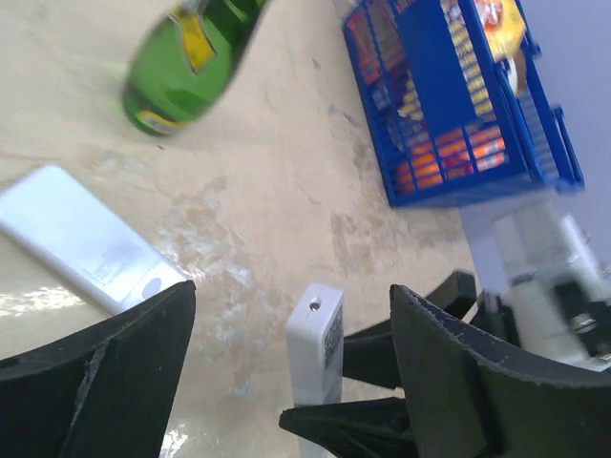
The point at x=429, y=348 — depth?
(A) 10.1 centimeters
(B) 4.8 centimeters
A
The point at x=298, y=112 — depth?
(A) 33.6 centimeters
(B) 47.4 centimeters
B
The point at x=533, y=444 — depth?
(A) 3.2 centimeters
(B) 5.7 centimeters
B
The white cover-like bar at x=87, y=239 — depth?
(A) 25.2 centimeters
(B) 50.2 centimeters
A
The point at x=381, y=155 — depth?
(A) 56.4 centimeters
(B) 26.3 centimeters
A
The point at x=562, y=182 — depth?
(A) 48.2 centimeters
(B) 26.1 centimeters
A
